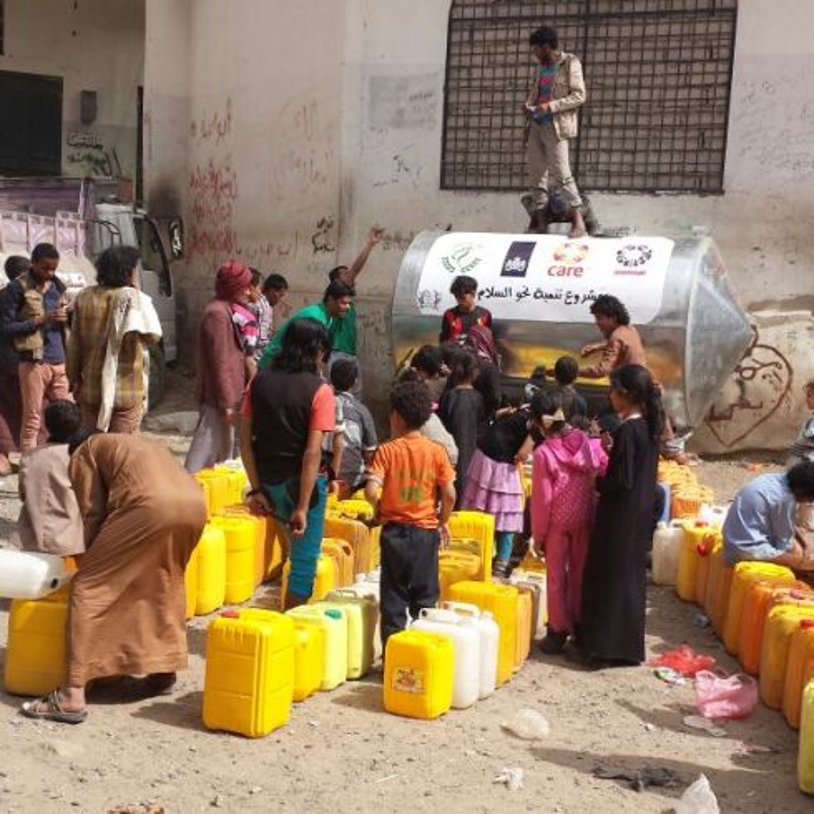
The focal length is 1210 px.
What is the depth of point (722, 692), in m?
5.426
